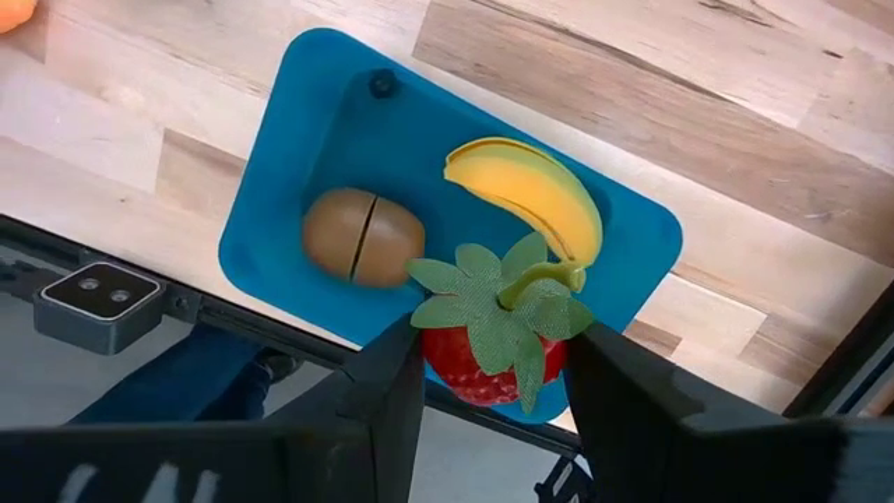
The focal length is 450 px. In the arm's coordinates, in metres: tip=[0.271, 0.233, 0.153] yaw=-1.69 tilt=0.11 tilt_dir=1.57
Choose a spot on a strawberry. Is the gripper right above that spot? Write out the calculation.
Strawberry: pixel (485, 390)
Going straight down, the gripper lands at: (500, 327)
Gap right in the picture ≈ -0.003 m
Gap up in the picture ≈ -0.004 m
Picture right, in the arm's axes = (cos(yaw), sin(yaw)) = (cos(-1.69), sin(-1.69)) = (-0.119, -0.993)
Picture up, in the arm's axes = (-sin(yaw), cos(yaw)) = (0.993, -0.119)
Move = gap right * picture right + gap up * picture up = -0.003 * (-0.119, -0.993) + (-0.004) * (0.993, -0.119) = (-0.004, 0.003) m
Target = tip + move = (0.271, 0.233) + (-0.004, 0.003) = (0.267, 0.236) m
Length of the move = sqrt((-0.004)^2 + 0.003^2) = 0.005 m
Lined up (within 0.02 m)? 0.005 < 0.02, so yes
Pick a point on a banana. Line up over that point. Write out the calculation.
Banana: pixel (497, 166)
Going straight down, the gripper lands at: (500, 327)
Gap right in the picture ≈ -0.005 m
Gap up in the picture ≈ 0.015 m
Picture right, in the arm's axes = (cos(yaw), sin(yaw)) = (cos(-1.69), sin(-1.69)) = (-0.119, -0.993)
Picture up, in the arm's axes = (-sin(yaw), cos(yaw)) = (0.993, -0.119)
Move = gap right * picture right + gap up * picture up = -0.005 * (-0.119, -0.993) + 0.015 * (0.993, -0.119) = (0.015, 0.003) m
Target = tip + move = (0.271, 0.233) + (0.015, 0.003) = (0.286, 0.236) m
Length of the move = sqrt(0.015^2 + 0.003^2) = 0.015 m
Lined up before the move (within 0.02 m)? 0.015 < 0.02, so yes
